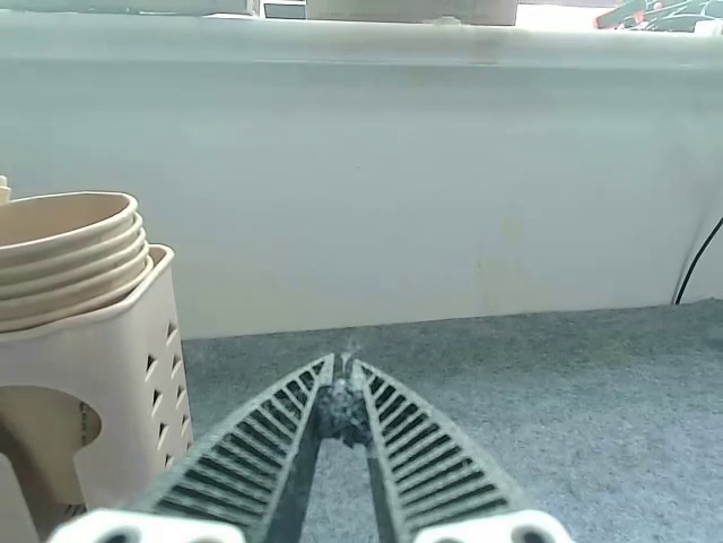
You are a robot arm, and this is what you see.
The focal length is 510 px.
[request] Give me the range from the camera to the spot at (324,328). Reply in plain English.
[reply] Looking through the camera, the spot at (324,328) is about 498 mm away.
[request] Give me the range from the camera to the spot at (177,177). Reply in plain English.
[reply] Looking through the camera, the spot at (177,177) is about 422 mm away.
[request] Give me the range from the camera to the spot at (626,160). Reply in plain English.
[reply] Looking through the camera, the spot at (626,160) is about 482 mm away.
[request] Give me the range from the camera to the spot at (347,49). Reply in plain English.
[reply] Looking through the camera, the spot at (347,49) is about 392 mm away.
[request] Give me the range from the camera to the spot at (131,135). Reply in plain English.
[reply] Looking through the camera, the spot at (131,135) is about 404 mm away.
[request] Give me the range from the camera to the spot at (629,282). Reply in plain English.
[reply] Looking through the camera, the spot at (629,282) is about 539 mm away.
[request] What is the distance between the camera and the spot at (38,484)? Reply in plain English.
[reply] From the viewpoint of this photo, the spot at (38,484) is 196 mm away.
